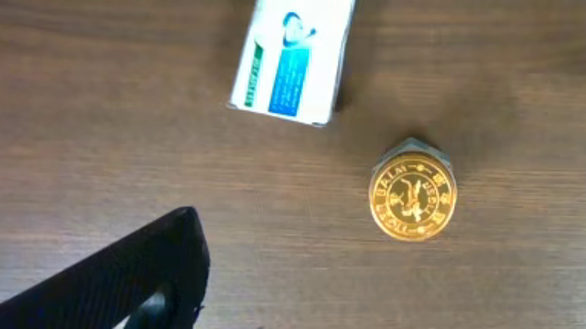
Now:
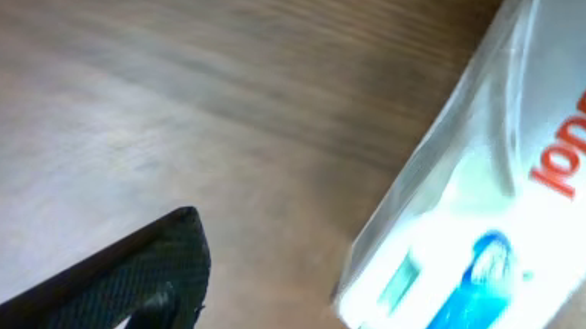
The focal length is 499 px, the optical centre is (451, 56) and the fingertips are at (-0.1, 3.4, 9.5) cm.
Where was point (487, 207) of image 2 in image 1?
[283, 0]
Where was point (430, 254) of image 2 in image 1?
[266, 36]
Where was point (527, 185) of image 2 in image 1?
out of view
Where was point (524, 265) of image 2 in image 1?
[309, 25]
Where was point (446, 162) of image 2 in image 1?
out of view
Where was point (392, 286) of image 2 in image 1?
[253, 67]
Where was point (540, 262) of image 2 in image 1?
[317, 21]
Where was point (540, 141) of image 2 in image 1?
out of view
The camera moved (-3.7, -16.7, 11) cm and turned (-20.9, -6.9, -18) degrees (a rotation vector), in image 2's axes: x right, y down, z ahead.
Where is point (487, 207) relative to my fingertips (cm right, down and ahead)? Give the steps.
Same point in image 1: (283, 0)
Lens distortion: small
Corrected for the turn = (283, 0) rotated by (20.9, 6.9, 18) degrees = (388, -241)
Shift in y = -241 − 207 = -448 px
Pixels from centre = -241 − 56 = -297 px
Depth = (focal length × move down − pixels from centre × move ahead) / shift = (499 × (-16.7) − (-297) × 11) / (-448) = (-8333.3 − (-3267)) / (-448) = -5066.3 / (-448) = 11.3 cm
Right of the camera = (x − centre x) × depth / focal length = (487 − 451) × 11.3 / 499 = 0.8 cm
Down from the camera = (y − centre y) × depth / focal length = (207 − 56) × 11.3 / 499 = 3.4 cm
From the fingertips = (right, down, depth) − fingertips = (0.8, 3.4, 11.3) − (-0.1, 3.4, 9.5) = (0.9, 0.0, 1.8) cm
Between the fingers? no
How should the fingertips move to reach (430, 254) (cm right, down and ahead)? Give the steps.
Same point in image 1: (266, 36)
Lens distortion: small
Corrected for the turn = (266, 36) rotated by (20.9, 6.9, 18) degrees = (362, -204)
Shift in y = -204 − 254 = -458 px
Pixels from centre = -204 − 56 = -260 px
Depth = (focal length × move down − pixels from centre × move ahead) / shift = (499 × (-16.7) − (-260) × 11) / (-458) = (-8333.3 − (-2860)) / (-458) = -5473.3 / (-458) = 12.0 cm
Right of the camera = (x − centre x) × depth / focal length = (430 − 451) × 12.0 / 499 = -0.5 cm
Down from the camera = (y − centre y) × depth / focal length = (254 − 56) × 12.0 / 499 = 4.8 cm
From the fingertips = (right, down, depth) − fingertips = (-0.5, 4.8, 12.0) − (-0.1, 3.4, 9.5) = (-0.4, 1.4, 2.5) cm
Between the fingers? no
